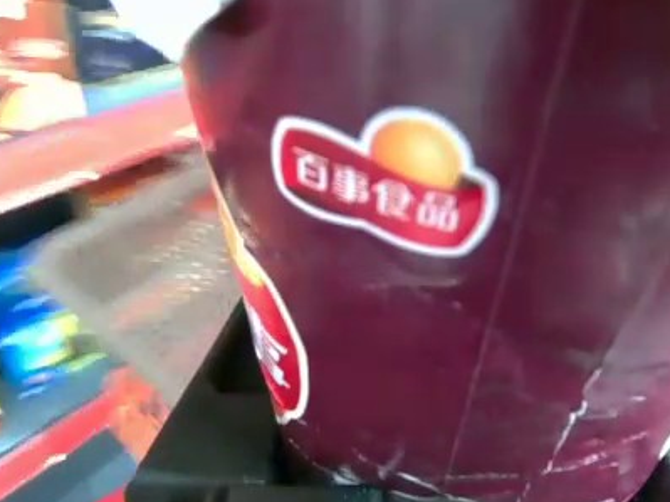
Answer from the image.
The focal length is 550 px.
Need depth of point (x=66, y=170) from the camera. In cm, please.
Point (x=66, y=170) sits about 44.9 cm away.
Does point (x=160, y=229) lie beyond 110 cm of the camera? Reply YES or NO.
NO
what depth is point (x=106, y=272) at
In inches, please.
Point (x=106, y=272) sits about 18.8 in away.
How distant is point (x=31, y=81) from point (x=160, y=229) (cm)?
Estimated: 15.1 cm.
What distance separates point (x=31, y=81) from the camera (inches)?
About 16.0 in.
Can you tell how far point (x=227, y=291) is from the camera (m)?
Around 0.537 m.
